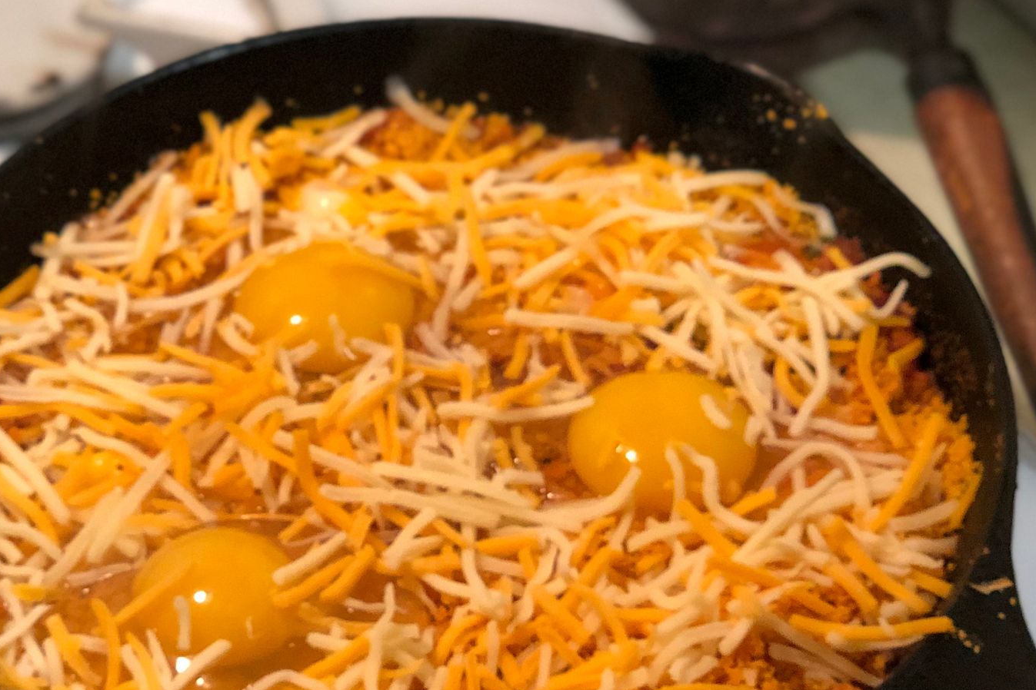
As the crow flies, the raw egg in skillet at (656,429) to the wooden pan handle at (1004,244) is 172 mm.
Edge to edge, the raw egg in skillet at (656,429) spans 43 mm.
